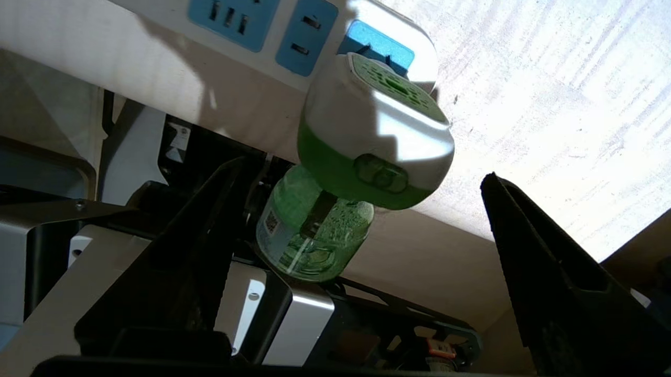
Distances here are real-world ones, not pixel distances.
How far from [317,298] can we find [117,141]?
60.3 centimetres

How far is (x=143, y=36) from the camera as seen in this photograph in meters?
0.17

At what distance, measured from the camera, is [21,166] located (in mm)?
869

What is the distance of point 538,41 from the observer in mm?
187

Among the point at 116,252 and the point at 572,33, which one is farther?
the point at 116,252

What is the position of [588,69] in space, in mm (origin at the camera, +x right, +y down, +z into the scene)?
(148, -71, 197)

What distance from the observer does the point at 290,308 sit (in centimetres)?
36.7

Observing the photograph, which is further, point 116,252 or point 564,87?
point 116,252

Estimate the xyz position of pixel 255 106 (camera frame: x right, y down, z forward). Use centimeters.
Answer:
(-4.7, -4.8, 19.4)

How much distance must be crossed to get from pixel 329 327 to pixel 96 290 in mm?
234

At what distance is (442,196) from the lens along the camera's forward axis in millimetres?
239

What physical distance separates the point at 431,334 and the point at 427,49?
37.1cm

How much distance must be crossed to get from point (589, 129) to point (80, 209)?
44.9 cm

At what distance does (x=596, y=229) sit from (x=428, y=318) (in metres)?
0.23

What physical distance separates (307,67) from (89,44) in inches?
4.35

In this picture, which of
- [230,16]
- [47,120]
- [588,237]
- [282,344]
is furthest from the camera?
[47,120]

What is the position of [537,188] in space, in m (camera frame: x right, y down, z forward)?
(0.142, 0.000, 0.239)

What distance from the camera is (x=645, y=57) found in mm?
197

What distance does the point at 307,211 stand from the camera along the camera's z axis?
0.471ft

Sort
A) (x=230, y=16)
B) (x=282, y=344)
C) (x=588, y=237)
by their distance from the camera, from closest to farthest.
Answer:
(x=230, y=16) → (x=588, y=237) → (x=282, y=344)

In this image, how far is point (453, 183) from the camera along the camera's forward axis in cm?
23.4

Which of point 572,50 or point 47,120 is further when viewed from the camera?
point 47,120

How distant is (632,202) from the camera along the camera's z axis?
249 mm
